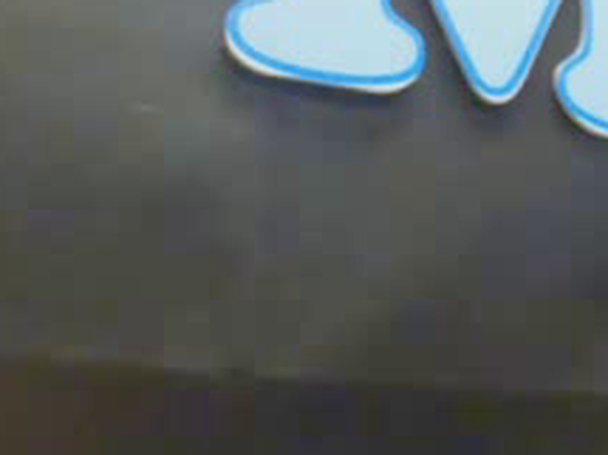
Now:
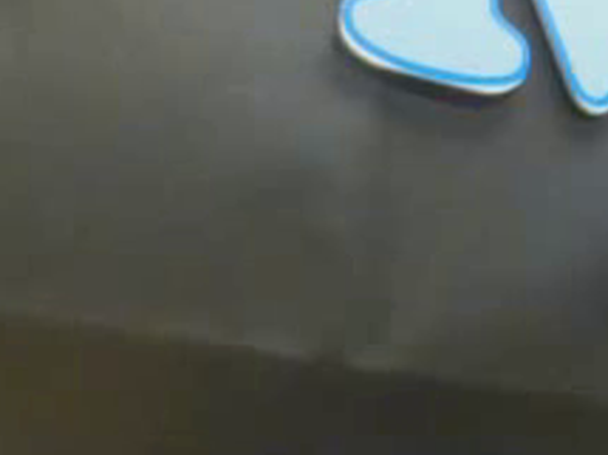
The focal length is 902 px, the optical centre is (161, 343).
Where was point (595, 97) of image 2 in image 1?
[495, 86]
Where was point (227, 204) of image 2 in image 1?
[126, 224]
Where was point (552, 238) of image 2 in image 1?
[461, 234]
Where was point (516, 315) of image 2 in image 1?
[428, 313]
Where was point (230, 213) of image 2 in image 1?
[130, 233]
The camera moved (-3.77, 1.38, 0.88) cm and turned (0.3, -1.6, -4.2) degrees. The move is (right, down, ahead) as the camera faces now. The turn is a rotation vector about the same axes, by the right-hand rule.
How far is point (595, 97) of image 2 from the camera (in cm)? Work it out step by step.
Match in image 1: (495, 86)
Lens distortion: too large to triangulate
Depth: about 51.7 cm
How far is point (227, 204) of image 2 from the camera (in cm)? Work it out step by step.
Match in image 1: (126, 224)
Lens distortion: too large to triangulate
Depth: about 50.5 cm
